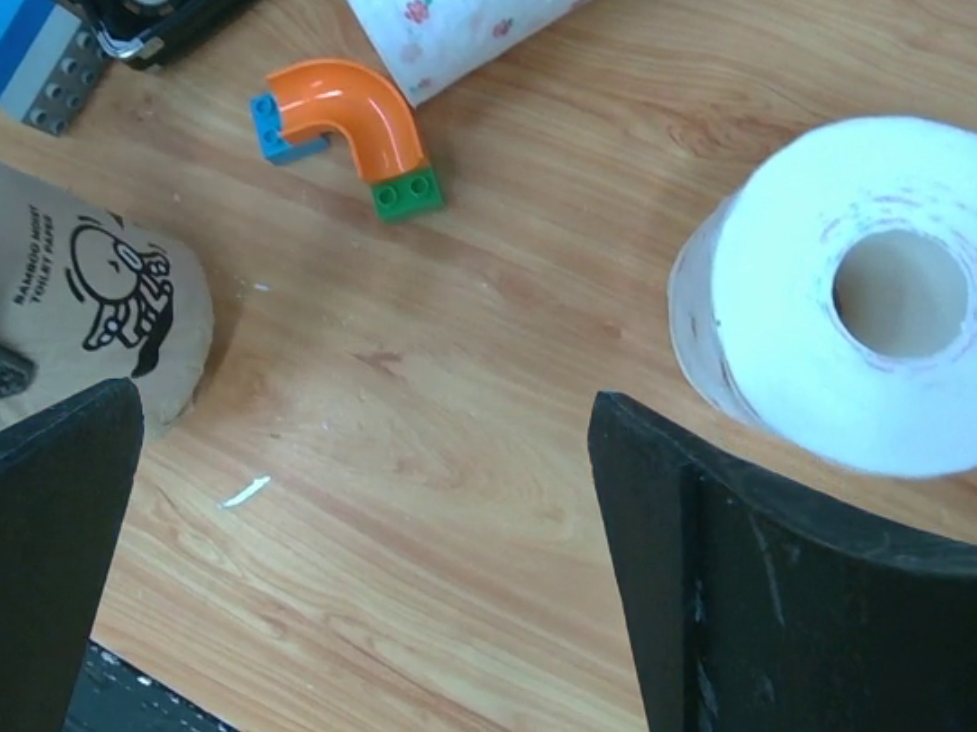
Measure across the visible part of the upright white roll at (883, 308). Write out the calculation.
Physical span ≈ 10.7 cm
Edges: (836, 461), (941, 126)
Span in pixels = √((941 - 836)² + (461 - 126)²) = 351 px
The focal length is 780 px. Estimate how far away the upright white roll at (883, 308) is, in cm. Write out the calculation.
Distance from the camera = focal length · physical span / span in pixels = 780 · 10.7 / 351 = 23.8 cm
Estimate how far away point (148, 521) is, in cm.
41.0
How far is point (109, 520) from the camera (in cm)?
13.3
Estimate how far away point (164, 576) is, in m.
0.41
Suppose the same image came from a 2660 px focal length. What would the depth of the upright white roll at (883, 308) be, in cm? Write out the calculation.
Distance from the camera = focal length · physical span / span in pixels = 2660 · 10.7 / 351 = 81.1 cm
